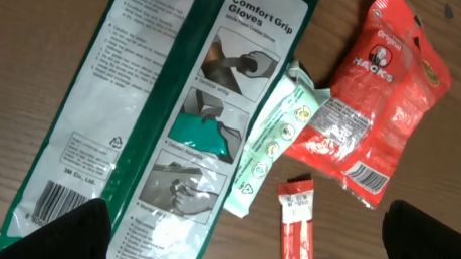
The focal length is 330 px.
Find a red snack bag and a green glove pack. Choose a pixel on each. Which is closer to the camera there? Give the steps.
Red snack bag: at (393, 80), depth ≈ 26.2 cm
Green glove pack: at (207, 16), depth ≈ 23.1 cm
Comparison: 23.1 < 26.2
Closer to the camera: green glove pack
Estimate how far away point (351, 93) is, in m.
0.263
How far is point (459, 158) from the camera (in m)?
0.346
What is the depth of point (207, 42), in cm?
23.1
